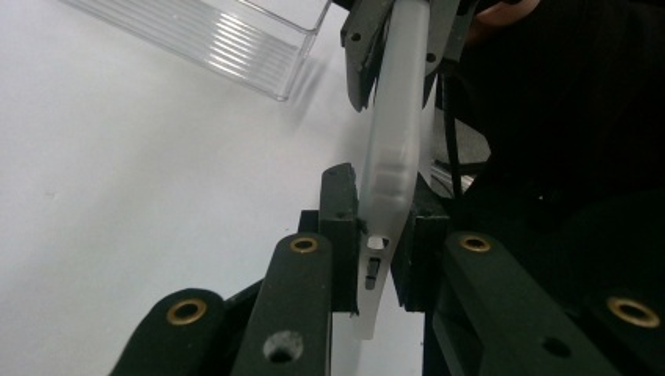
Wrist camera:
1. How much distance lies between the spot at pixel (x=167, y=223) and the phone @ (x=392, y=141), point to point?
7.0 in
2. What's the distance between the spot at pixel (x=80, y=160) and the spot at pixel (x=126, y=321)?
4.2 in
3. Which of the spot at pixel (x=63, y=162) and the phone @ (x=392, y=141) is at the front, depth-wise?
the phone @ (x=392, y=141)
